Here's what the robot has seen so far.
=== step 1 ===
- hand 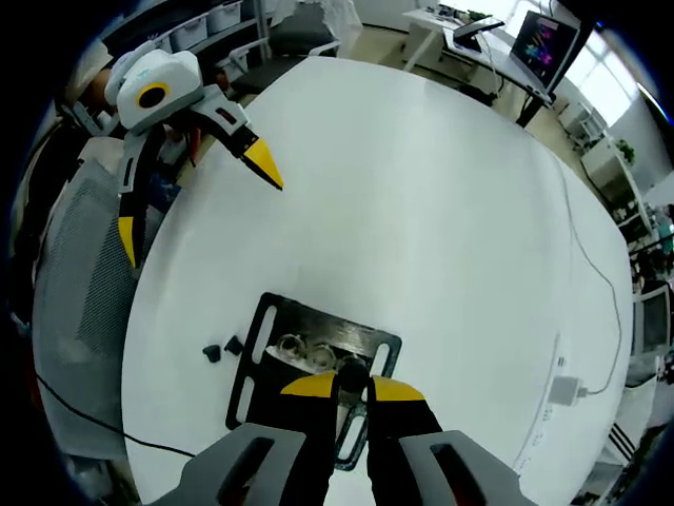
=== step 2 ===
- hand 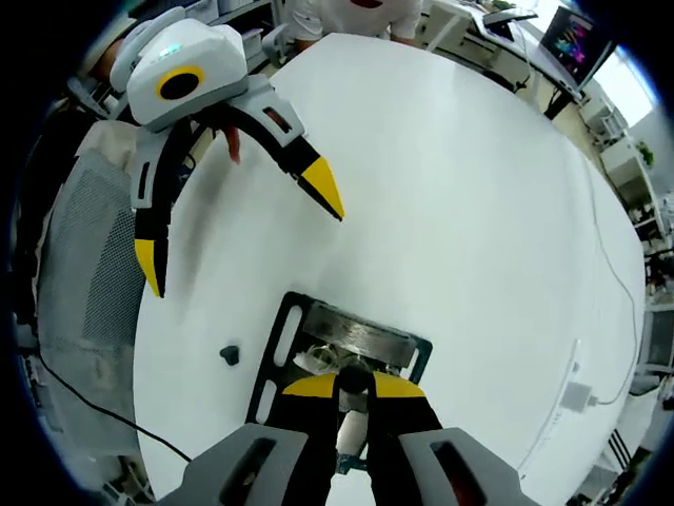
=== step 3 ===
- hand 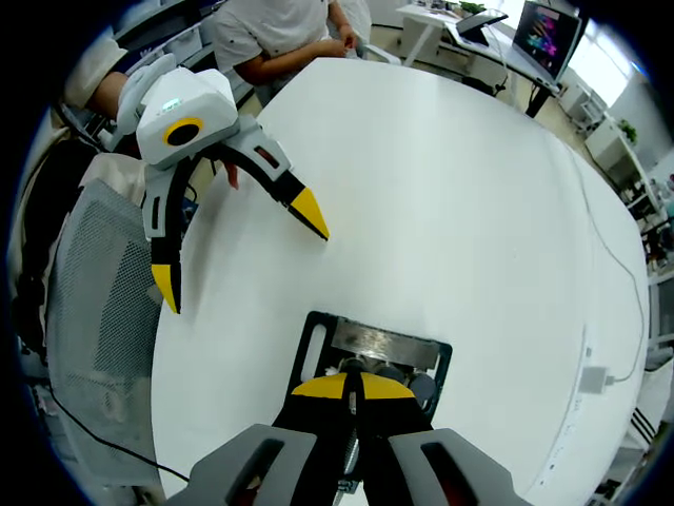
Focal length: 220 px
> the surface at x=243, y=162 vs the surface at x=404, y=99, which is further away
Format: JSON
{"value": "surface at x=404, y=99"}
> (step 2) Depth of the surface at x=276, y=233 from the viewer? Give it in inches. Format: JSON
{"value_in": 7.7}
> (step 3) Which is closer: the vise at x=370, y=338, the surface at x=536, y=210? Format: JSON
{"value": "vise at x=370, y=338"}
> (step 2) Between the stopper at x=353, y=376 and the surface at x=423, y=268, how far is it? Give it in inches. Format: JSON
{"value_in": 4.7}
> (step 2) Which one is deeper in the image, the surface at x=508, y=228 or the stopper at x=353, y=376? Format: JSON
{"value": "surface at x=508, y=228"}
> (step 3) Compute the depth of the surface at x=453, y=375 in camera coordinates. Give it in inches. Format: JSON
{"value_in": 7.1}
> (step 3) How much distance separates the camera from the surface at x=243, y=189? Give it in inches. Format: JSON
{"value_in": 9.2}
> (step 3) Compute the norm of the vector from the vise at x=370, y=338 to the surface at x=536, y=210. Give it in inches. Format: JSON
{"value_in": 11.7}
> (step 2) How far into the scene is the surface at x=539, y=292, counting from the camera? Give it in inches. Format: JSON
{"value_in": 7.7}
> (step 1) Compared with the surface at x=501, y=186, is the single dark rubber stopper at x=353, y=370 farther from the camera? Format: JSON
{"value": false}
